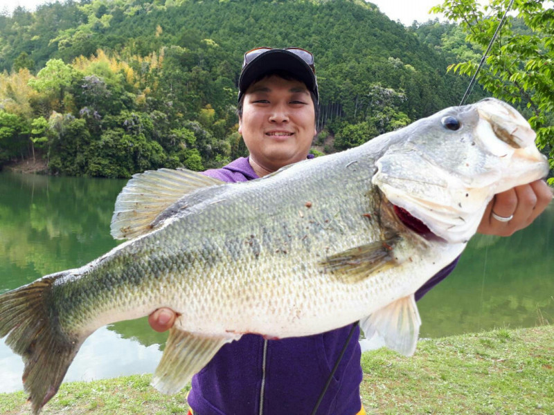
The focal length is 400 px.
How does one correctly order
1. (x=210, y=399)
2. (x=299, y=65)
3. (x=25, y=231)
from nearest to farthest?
(x=210, y=399)
(x=299, y=65)
(x=25, y=231)

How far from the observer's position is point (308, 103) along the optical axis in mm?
2568

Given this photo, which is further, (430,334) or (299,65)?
(430,334)

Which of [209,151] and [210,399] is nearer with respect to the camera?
[210,399]

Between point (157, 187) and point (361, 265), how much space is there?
40.1 inches

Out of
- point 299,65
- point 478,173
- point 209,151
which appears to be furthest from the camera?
point 209,151

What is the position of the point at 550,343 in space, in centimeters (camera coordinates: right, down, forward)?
(479, 238, 693)

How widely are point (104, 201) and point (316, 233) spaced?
28508 millimetres

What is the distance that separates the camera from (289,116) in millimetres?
2508

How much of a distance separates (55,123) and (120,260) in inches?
1816

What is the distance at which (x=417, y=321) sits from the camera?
1.62m

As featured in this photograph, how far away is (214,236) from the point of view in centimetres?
166

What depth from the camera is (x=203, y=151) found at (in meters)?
50.0

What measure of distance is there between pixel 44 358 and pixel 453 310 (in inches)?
441

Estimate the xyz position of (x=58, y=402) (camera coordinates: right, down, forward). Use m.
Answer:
(-2.51, 2.24, 4.55)

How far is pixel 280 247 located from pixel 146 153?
44412 mm

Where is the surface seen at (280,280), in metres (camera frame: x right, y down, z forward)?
(0.02, 0.29, 1.57)

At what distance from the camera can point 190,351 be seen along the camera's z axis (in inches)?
66.2

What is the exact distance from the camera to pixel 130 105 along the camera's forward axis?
46.4m

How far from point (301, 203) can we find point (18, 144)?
5241 centimetres

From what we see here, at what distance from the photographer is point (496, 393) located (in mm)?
5035

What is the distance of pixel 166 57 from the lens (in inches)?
2596

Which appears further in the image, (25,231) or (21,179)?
(21,179)
